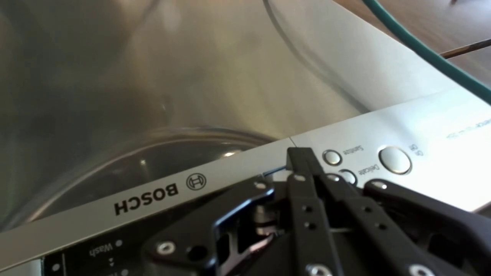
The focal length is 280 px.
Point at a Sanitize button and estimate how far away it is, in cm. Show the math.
Pixel: (332, 158)
Edge pixels: (323, 152), (340, 163)
Size in pixels = sqrt((340 - 323)^2 + (163 - 152)^2) = 20 px
Actual size: about 1.2 cm
Depth = focal length * actual size / size in pixels = 280 * 1.2 / 20 = 16.8 cm
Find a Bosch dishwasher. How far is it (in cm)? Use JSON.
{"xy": [238, 76], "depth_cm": 26.3}
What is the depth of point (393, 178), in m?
0.18
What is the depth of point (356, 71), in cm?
27.7
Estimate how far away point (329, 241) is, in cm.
7.9
